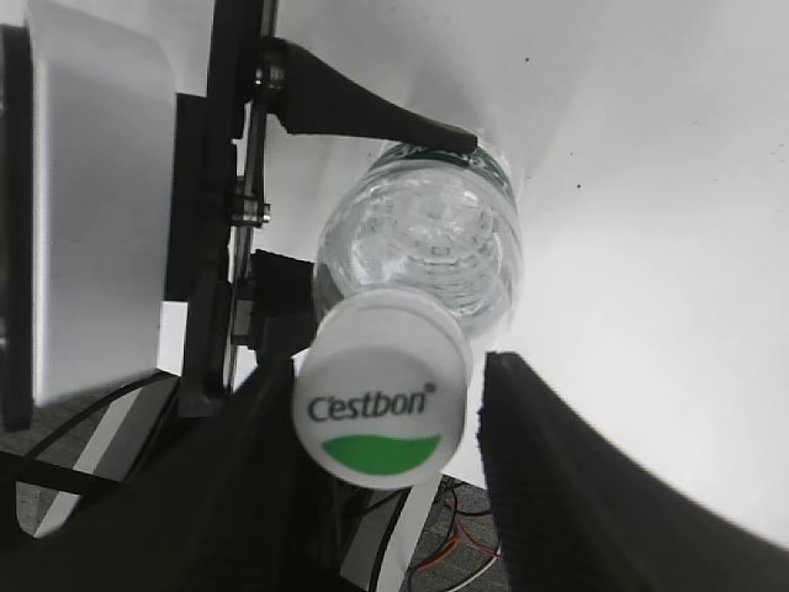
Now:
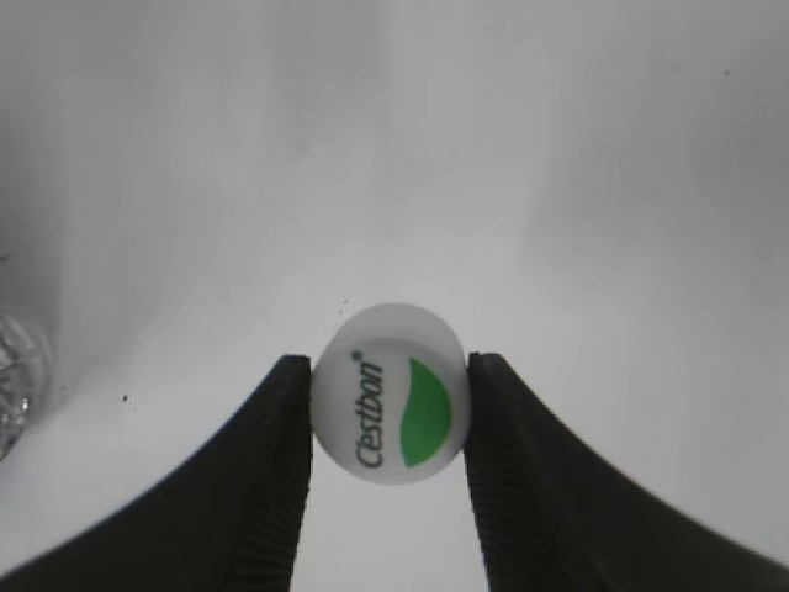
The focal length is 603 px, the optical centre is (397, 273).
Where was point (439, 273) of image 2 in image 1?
out of view
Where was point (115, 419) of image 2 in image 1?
[554, 229]
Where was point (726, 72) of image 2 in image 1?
out of view
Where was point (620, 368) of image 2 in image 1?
out of view
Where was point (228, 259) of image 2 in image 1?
[716, 113]
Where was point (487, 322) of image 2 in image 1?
out of view
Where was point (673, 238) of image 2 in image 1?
out of view
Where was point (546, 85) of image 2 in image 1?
out of view
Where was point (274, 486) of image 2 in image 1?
on the gripper
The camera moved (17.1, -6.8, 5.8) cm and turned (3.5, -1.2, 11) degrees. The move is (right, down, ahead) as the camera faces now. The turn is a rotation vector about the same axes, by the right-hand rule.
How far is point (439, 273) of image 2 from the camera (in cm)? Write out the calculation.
Match in image 1: out of view, so can't triangulate
Depth: about 17.7 cm
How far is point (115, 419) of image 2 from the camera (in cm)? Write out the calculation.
Match in image 1: (554, 229)
Lens distortion: small
Without the rotation = (554, 229) rotated by (-3.5, 1.2, -11) degrees = (559, 235)
Parallax in x = 559 - 115 = 444 px
Pixels from centre = 559 - 397 = 162 px
Depth = (focal length * move right - pixels from centre * move ahead) / parallax = (603 * 17.1 - 162 * 5.8) / 444 = (10311.3 - 939.6) / 444 = 9371.7 / 444 = 21.1 cm
